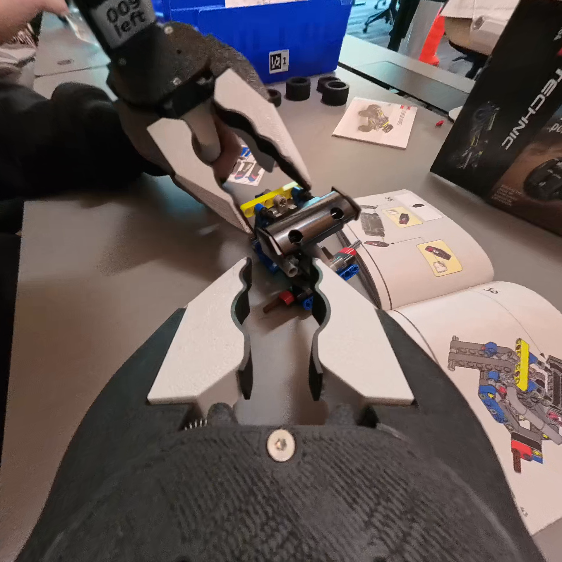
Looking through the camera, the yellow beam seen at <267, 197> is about 6.6 in away.
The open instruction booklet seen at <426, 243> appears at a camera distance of 8.2 in.
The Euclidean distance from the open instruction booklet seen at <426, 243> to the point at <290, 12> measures 17.9 in.
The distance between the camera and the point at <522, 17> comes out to 7.0 in.
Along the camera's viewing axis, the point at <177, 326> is 3.3 in out.
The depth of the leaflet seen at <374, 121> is 14.2 in.
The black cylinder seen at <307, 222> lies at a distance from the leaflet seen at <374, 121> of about 12.9 in.
